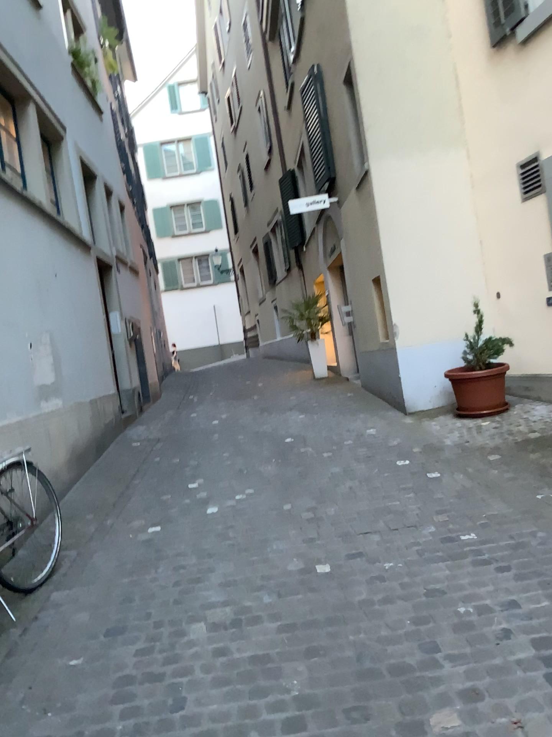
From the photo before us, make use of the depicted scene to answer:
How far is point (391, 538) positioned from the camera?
3.35 m

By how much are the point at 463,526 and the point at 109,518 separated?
8.13ft

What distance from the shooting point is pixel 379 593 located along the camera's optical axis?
2748 millimetres

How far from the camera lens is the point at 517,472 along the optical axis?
13.5 feet

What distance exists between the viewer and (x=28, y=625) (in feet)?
9.53

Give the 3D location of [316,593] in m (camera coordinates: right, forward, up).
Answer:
(0.19, 2.84, -1.08)

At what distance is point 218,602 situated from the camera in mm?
2883

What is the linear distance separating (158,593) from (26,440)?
1943mm

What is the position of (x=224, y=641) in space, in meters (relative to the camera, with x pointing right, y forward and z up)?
(-0.21, 2.52, -1.16)

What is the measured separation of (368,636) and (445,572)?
0.62 meters

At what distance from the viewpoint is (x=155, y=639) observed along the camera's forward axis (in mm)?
2619

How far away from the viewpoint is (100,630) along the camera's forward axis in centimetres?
276

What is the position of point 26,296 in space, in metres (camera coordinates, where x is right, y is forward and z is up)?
(-1.87, 4.59, 0.48)

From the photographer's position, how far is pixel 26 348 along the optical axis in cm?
450

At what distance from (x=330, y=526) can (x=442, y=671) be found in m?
1.53

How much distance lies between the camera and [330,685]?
2150 millimetres
